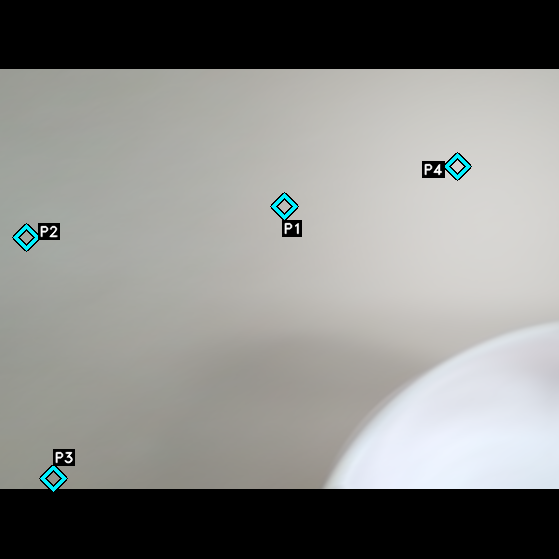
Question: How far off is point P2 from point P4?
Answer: 13.7 cm.

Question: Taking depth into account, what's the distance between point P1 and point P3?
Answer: 11.3 cm.

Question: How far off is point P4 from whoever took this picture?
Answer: 22.5 cm.

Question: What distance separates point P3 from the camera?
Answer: 22.9 cm.

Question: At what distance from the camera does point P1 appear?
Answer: 22.7 cm.

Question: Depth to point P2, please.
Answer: 23.1 cm.

